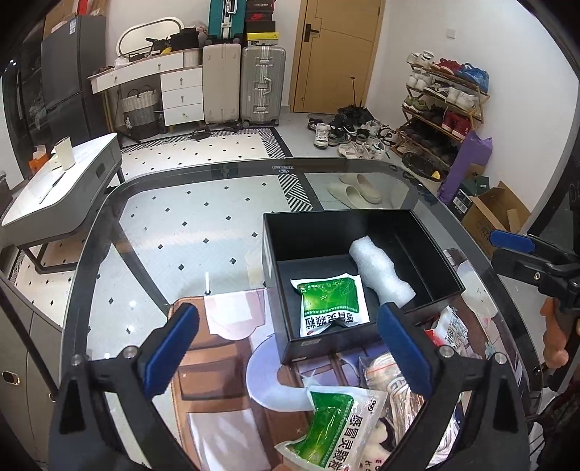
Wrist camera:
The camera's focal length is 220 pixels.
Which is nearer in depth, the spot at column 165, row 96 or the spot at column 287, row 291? spot at column 287, row 291
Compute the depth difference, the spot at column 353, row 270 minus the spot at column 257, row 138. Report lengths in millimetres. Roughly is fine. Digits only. -1287
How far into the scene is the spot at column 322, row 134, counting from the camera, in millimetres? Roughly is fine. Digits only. 1524
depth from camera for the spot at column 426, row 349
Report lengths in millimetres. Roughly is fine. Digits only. 65
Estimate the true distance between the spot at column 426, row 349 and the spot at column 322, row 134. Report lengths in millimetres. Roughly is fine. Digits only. 1696
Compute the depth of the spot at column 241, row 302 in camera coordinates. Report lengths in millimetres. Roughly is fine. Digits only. 217
